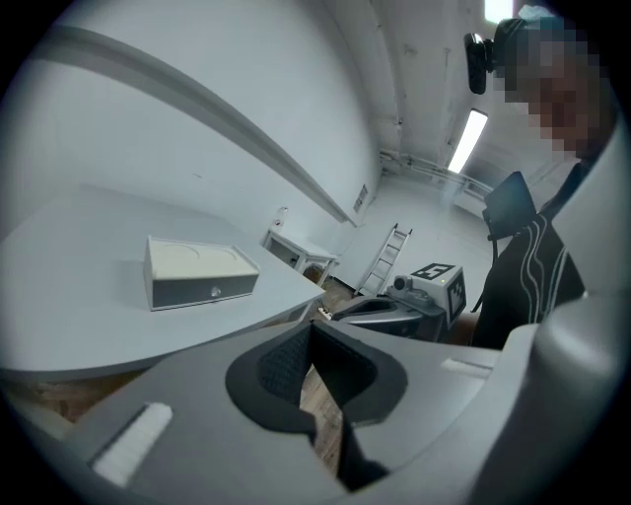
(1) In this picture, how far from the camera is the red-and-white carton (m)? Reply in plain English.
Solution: No red-and-white carton in view, so I can't say.
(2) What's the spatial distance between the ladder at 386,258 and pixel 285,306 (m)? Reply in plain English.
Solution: Best guess: 3.19 meters.
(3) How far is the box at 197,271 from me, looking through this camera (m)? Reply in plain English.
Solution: 0.23 meters, roughly.
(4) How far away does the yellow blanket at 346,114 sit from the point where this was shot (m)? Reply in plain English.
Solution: I'd need a view that shows the yellow blanket, and this one doesn't.
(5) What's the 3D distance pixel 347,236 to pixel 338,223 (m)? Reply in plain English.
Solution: Close to 0.59 meters.
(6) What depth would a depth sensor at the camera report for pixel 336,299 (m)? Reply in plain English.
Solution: The depth is 2.59 meters.
